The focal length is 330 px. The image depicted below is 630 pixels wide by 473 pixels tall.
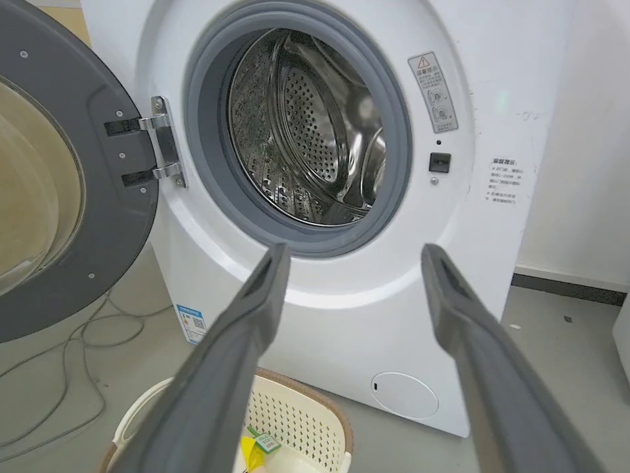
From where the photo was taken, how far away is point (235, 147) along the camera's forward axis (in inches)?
22.85

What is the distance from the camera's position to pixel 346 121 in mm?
770

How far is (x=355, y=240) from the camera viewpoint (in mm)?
457

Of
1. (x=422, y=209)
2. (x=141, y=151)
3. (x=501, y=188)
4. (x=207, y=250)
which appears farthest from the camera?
(x=207, y=250)

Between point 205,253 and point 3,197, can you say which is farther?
point 205,253

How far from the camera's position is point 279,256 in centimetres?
10.5

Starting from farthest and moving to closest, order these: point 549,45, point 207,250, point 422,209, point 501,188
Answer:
1. point 207,250
2. point 422,209
3. point 501,188
4. point 549,45

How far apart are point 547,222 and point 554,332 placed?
26.8 centimetres

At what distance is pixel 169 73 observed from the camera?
477mm

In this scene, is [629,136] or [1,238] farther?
[629,136]

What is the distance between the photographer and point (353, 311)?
1.622ft

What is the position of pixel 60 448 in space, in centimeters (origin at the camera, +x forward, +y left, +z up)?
(61.4, 45.7, -38.1)

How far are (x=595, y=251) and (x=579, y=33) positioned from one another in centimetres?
49.6

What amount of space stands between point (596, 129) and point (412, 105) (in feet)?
1.90

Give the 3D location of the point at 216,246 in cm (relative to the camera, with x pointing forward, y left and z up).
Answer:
(59.4, 17.0, -1.6)

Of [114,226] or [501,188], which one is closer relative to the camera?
[501,188]

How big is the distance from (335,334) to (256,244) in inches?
7.66

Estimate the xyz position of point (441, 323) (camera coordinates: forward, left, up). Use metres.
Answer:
(0.083, -0.033, -0.023)

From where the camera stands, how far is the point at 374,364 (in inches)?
20.80

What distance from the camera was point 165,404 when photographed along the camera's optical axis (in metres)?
0.06

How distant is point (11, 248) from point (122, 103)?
8.91 inches

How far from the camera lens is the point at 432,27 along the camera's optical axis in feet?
0.98

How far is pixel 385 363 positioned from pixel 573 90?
2.202ft
